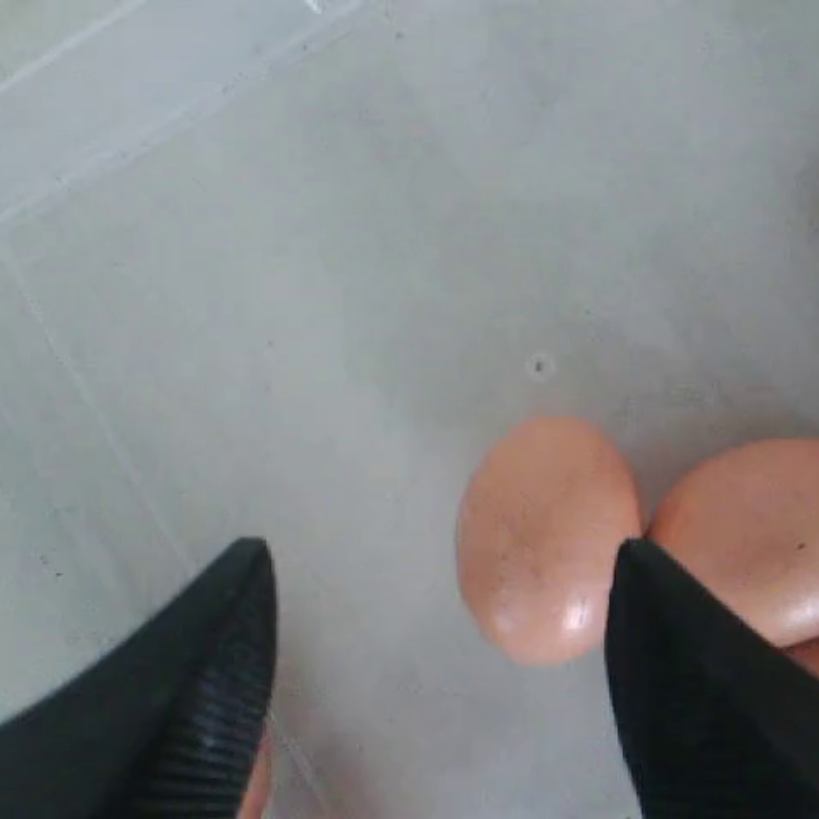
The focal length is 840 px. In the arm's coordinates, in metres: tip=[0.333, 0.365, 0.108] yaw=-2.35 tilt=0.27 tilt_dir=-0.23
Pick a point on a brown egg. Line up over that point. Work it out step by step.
Brown egg: pixel (548, 511)
Going straight down, the gripper lands at: (485, 480)
Offset right in the picture ≈ 0.014 m
Offset up in the picture ≈ -0.003 m
Picture right, in the arm's axes = (cos(yaw), sin(yaw)) = (cos(-2.35), sin(-2.35)) = (-0.703, -0.711)
Picture up, in the arm's axes = (-sin(yaw), cos(yaw)) = (0.711, -0.703)
Move = offset right · picture right + offset up · picture up = 0.014 · (-0.703, -0.711) + (-0.003) · (0.711, -0.703) = (-0.012, -0.008) m
Goal = tip + move = (0.333, 0.365) + (-0.012, -0.008) = (0.321, 0.357) m
Distance to move = √((-0.012)² + (-0.008)²) = 0.014 m
Lined up already (within 0.02 m)? 0.014 < 0.02, so yes
